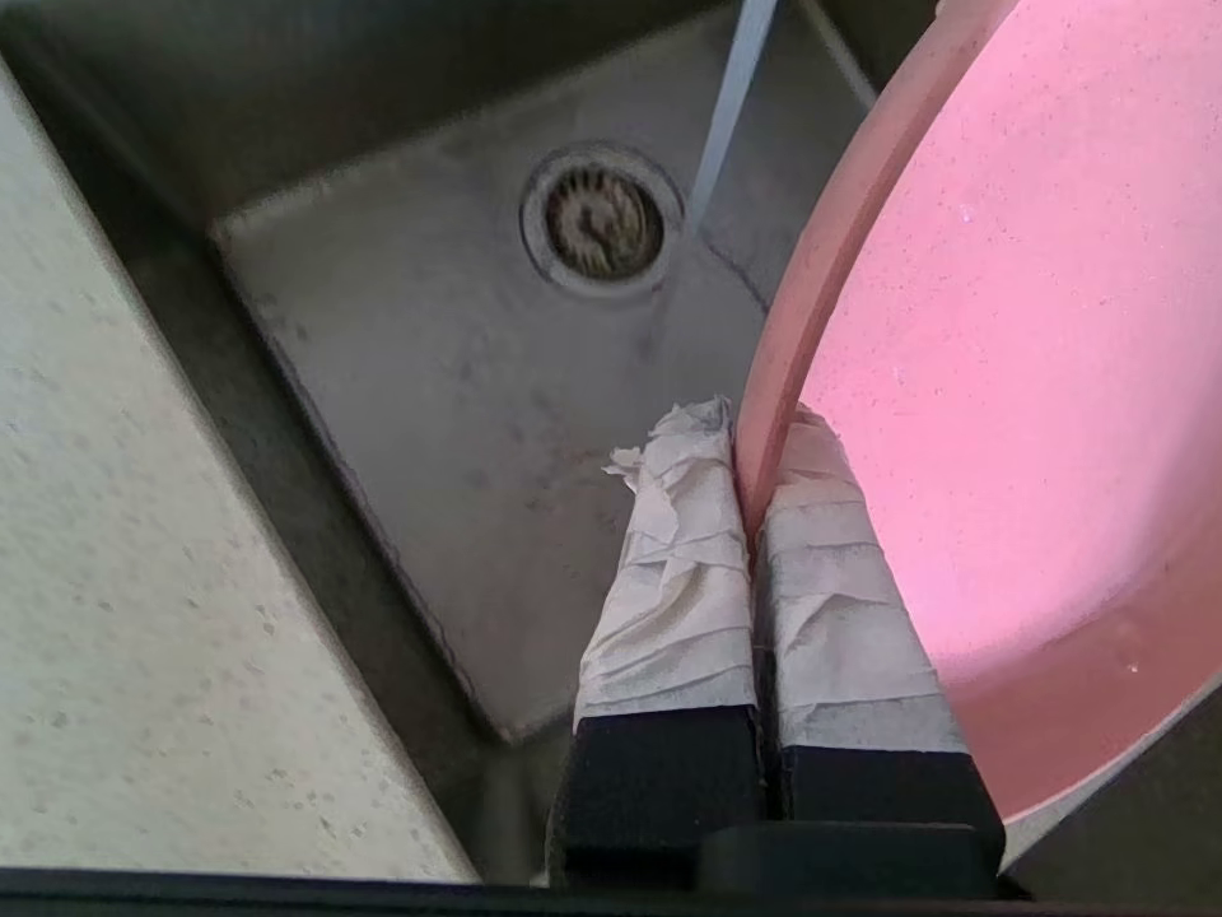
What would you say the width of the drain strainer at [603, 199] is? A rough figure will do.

10 centimeters

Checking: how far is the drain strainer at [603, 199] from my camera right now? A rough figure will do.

57 centimeters

